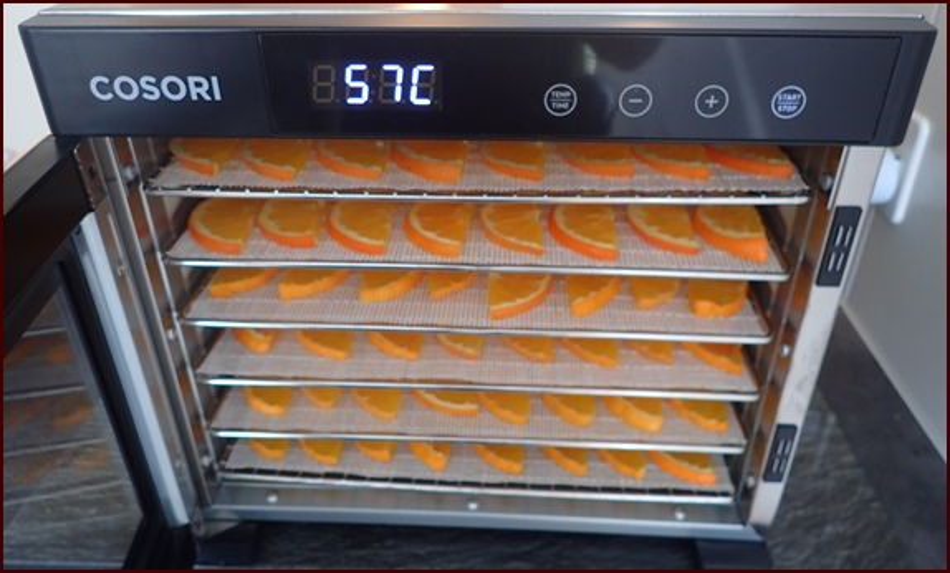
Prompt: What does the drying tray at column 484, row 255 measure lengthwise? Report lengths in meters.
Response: 0.294

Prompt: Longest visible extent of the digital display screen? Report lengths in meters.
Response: 0.052

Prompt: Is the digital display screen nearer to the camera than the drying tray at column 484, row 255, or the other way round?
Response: digital display screen

